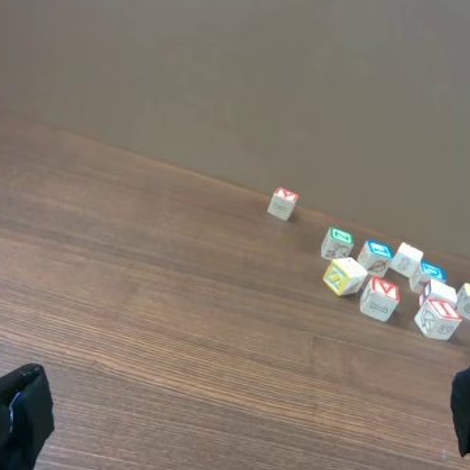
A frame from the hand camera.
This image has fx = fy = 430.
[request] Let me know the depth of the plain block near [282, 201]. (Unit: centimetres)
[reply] 56.9 centimetres.
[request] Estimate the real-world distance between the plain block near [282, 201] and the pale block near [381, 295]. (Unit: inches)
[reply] That's roughly 7.8 inches.
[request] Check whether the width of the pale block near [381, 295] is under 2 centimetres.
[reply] no
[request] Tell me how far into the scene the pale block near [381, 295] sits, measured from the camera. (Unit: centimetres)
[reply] 43.3 centimetres from the camera.
